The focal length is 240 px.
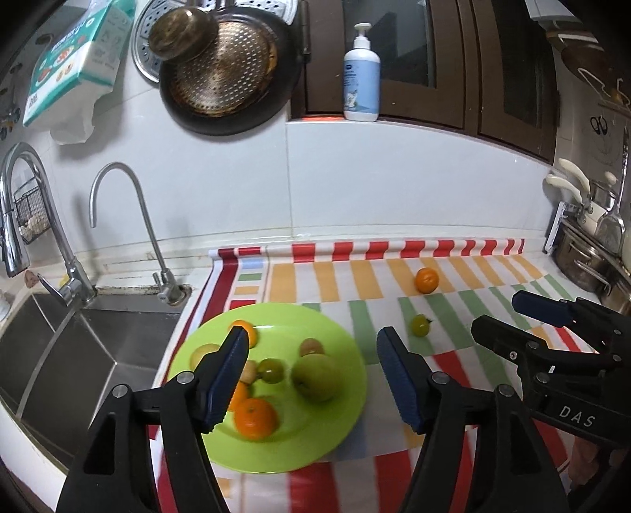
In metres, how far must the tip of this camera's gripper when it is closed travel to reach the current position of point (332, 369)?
0.10

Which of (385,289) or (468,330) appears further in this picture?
(385,289)

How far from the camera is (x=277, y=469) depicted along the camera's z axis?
0.15 meters

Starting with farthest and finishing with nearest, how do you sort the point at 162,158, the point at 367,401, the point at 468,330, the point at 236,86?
the point at 162,158 → the point at 468,330 → the point at 236,86 → the point at 367,401

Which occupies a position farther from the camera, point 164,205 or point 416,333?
point 164,205

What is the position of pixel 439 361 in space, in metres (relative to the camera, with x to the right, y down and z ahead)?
(0.158, 0.116, 0.255)

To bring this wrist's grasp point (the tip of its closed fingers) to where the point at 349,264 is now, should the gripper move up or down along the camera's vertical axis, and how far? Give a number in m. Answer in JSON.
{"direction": "up", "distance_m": 0.041}

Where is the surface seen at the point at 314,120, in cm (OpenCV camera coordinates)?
(0.2, -23.6, 33.6)

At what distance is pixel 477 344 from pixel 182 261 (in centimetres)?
53.3

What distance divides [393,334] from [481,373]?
0.781 feet

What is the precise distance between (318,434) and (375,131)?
41.6 cm

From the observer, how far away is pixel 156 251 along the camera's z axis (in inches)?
13.06

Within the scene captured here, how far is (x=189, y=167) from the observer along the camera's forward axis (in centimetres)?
35.2

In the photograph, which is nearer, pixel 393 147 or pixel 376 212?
pixel 393 147

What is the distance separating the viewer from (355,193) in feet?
1.32

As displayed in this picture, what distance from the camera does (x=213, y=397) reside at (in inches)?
2.73

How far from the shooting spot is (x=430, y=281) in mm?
347

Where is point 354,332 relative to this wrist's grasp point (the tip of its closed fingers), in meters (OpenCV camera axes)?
(0.055, 0.050, 0.176)

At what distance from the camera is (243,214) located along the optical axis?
0.41 meters

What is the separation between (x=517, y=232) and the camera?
45.0 cm

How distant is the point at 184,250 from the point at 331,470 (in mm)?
436

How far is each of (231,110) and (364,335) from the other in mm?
360

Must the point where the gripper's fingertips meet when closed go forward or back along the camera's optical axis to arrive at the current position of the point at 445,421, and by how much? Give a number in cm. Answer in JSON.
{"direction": "back", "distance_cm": 7.8}

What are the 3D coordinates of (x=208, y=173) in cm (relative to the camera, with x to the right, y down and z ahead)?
(-17.7, -16.1, 36.3)

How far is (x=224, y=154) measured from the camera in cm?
34.7

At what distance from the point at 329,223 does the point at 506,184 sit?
41.5cm

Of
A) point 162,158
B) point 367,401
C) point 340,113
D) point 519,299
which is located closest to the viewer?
point 519,299
